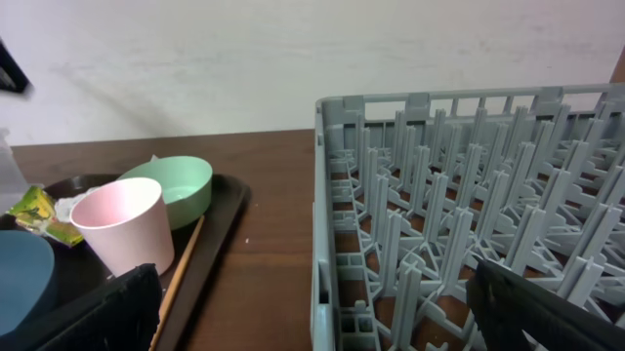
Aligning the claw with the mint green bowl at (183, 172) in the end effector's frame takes 176 millimeters to the left and 106 millimeters down.
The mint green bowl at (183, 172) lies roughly 383 millimeters from the fingertips.
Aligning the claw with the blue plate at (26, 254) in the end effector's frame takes 267 millimeters to the left and 121 millimeters down.
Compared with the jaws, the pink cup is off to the left.
